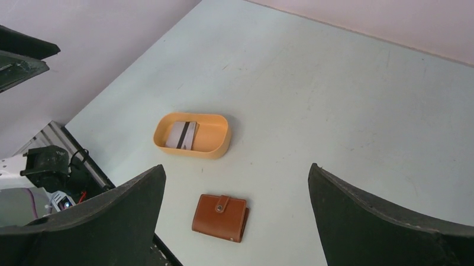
Q1. For alignment with the card holder at x=221, y=213, what lateral step should the arm take? No need to be exact. Write numbers in words.
A1. left three centimetres

Q2. How far should I advance the hand so its fingertips are level with the card holder at x=221, y=213? No need to be exact. Write numbers in words.
A2. thirteen centimetres

